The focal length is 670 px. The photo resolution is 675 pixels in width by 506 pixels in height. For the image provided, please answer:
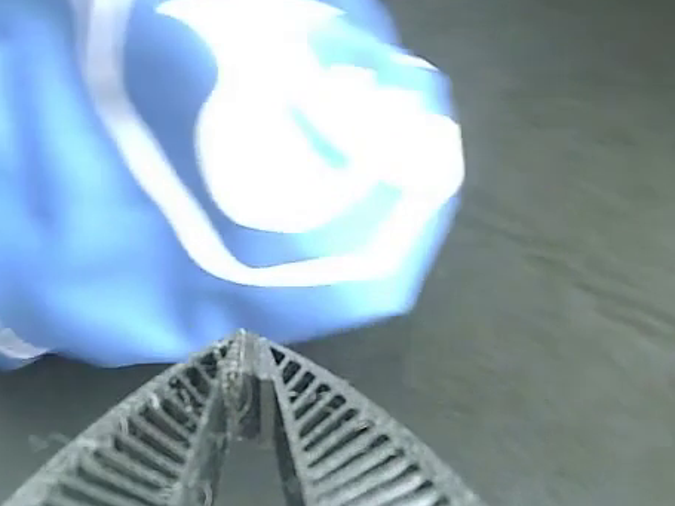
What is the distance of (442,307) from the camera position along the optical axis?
24.7cm

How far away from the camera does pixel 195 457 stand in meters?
0.097

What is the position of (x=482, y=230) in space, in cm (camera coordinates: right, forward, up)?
(5.3, 25.3, 0.8)

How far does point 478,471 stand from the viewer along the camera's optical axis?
0.242 m

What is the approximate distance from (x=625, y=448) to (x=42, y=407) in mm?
204

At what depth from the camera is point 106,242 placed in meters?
0.195

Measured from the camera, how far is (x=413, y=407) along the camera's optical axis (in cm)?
24.1

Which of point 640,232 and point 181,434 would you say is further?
point 640,232

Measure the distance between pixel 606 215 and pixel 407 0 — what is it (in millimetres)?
110

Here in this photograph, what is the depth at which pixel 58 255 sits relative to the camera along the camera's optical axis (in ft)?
0.661

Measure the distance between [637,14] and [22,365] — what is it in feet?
0.866

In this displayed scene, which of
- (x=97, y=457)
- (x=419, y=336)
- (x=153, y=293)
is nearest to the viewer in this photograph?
(x=97, y=457)

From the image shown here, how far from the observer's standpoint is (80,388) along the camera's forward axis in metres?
0.224

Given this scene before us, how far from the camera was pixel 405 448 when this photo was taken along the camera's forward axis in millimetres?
98

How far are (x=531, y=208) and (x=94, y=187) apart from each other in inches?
6.16

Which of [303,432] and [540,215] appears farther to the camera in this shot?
[540,215]

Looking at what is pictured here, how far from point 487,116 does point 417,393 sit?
0.106 metres

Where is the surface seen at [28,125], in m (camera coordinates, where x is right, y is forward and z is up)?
(-0.096, 0.203, 0.040)

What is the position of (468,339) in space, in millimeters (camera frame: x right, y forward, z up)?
(46, 247, -31)

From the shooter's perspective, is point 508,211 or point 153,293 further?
point 508,211

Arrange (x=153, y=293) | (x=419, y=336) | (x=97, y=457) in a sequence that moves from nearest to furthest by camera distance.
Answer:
(x=97, y=457)
(x=153, y=293)
(x=419, y=336)

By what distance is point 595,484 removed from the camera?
24.7 cm

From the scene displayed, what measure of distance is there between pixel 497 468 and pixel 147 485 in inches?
7.03
